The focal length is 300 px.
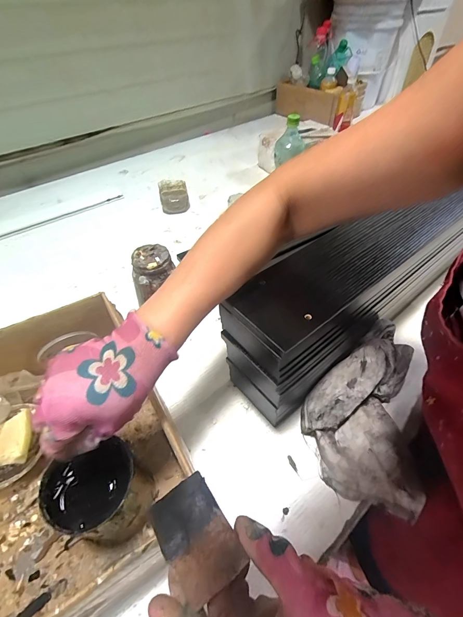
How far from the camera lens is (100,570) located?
0.31m

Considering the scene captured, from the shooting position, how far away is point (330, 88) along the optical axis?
48.13 inches

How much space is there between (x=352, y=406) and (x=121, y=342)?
1.015ft

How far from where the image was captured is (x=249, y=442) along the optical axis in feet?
1.34

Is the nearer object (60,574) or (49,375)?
(49,375)

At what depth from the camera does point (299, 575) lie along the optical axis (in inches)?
7.53

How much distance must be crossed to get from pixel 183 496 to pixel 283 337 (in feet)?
0.94

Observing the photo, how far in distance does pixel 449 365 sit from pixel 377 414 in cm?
20.2

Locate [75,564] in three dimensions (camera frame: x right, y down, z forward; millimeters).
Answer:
(-166, 272, 316)

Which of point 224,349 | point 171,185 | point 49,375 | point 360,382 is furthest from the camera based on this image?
point 171,185

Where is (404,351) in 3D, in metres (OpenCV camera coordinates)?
(0.259, 0.064, 0.444)

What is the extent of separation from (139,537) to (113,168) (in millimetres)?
1113

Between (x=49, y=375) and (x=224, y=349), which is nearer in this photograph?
(x=49, y=375)

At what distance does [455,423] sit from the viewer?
0.25 metres

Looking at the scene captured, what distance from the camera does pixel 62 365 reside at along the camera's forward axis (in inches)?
9.46

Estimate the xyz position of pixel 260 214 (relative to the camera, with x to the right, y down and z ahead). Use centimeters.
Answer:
(2.9, -9.2, 29.0)

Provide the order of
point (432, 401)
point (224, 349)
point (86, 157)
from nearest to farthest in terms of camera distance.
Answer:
point (432, 401) < point (224, 349) < point (86, 157)

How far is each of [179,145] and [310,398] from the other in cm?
119.6

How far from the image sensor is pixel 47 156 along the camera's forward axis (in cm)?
100.8

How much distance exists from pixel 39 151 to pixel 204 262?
104.0 cm

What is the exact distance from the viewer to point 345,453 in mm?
377

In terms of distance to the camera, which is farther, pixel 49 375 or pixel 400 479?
pixel 400 479

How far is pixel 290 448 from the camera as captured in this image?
400mm
